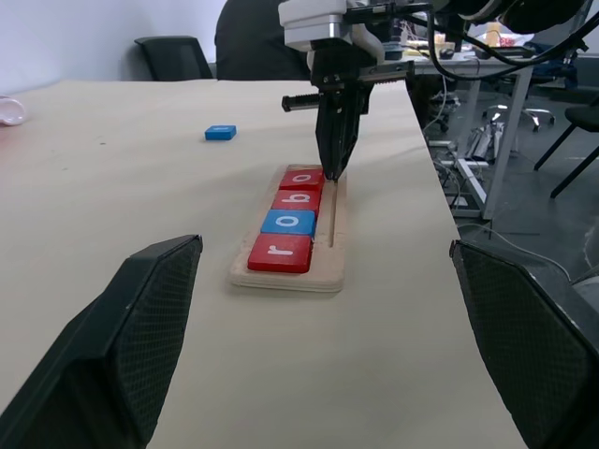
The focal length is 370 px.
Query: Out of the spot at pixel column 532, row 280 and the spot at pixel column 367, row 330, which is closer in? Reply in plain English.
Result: The spot at pixel column 532, row 280 is in front.
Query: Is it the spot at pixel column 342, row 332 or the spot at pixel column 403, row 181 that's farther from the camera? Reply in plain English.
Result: It would be the spot at pixel column 403, row 181.
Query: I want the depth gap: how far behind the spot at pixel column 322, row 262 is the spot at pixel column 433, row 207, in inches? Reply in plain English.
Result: The gap is 3.1 in.
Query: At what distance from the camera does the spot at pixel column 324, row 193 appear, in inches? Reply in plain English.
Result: Depth: 10.5 in.
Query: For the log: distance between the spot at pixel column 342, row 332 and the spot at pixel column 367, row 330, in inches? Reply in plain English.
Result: Roughly 0.5 in.
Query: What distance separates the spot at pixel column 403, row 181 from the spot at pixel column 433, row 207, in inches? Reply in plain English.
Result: It's about 1.9 in.
